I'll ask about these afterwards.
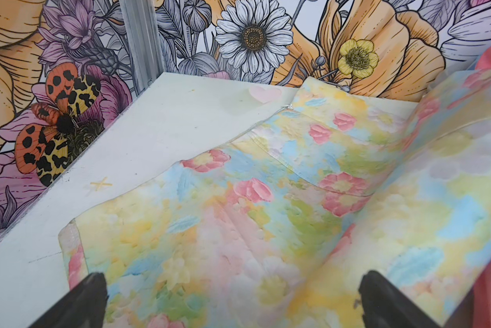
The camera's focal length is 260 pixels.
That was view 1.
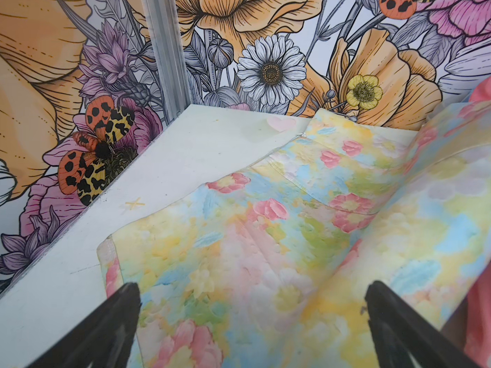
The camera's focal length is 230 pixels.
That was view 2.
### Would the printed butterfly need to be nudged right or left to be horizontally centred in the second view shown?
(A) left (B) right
(B)

